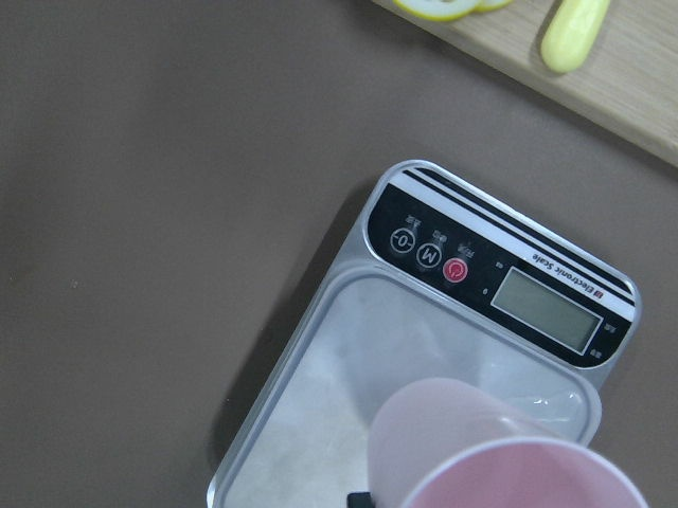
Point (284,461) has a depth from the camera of 8.7 inches.
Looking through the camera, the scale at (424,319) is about 8.7 inches away.
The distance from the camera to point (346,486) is 8.9 inches.
